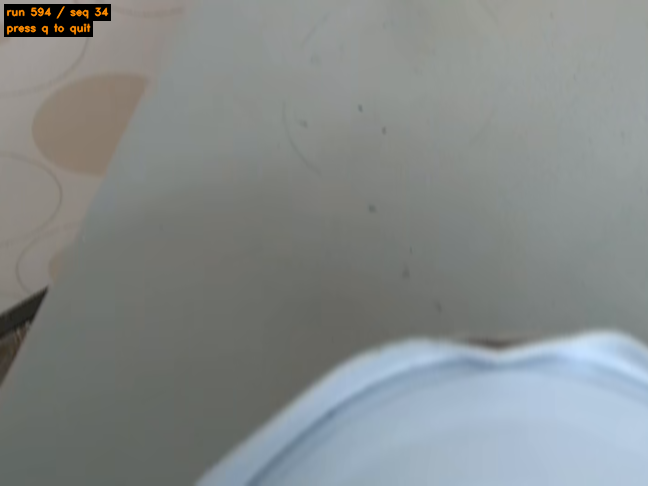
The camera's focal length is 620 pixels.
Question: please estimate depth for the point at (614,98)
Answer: ~13.2 cm

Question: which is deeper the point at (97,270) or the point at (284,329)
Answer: the point at (97,270)

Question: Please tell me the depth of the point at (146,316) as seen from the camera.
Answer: ~16.4 cm

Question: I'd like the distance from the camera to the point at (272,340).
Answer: ~14.9 cm

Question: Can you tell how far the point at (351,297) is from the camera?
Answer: ~14.4 cm

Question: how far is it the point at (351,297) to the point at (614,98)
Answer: ~7.4 cm

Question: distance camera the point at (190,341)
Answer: ~15.7 cm

